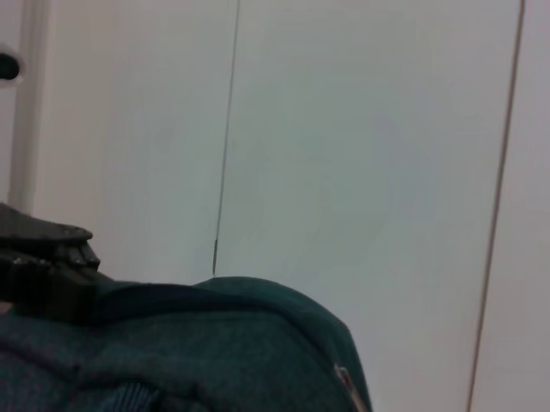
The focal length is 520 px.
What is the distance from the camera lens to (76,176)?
0.987 m

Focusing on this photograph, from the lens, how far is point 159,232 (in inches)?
30.66

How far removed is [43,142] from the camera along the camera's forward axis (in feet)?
3.610

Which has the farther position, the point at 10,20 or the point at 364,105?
the point at 10,20

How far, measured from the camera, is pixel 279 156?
23.28 inches

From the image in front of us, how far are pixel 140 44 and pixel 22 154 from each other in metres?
0.524

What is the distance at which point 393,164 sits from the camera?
0.481 meters

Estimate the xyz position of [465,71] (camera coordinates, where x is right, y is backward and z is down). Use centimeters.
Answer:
(15.2, -43.1, -11.2)

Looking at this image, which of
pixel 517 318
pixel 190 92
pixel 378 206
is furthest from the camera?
pixel 190 92

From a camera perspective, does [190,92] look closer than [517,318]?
No

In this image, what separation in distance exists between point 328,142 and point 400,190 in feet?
0.328

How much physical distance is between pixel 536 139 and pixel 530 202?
0.154ft

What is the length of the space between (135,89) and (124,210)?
0.196 metres

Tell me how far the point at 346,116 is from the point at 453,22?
0.130m

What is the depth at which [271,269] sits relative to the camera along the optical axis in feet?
1.981

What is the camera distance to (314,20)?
0.552 m

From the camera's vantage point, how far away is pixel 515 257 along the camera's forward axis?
1.323 ft

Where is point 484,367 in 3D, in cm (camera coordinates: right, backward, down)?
(16.4, -42.2, 12.9)

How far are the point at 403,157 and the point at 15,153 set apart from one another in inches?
40.31

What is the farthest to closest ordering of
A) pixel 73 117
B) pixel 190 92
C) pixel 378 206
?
pixel 73 117 > pixel 190 92 > pixel 378 206

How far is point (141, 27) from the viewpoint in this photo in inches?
32.24

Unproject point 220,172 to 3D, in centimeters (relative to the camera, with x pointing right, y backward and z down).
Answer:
(-7.8, -67.3, -4.5)
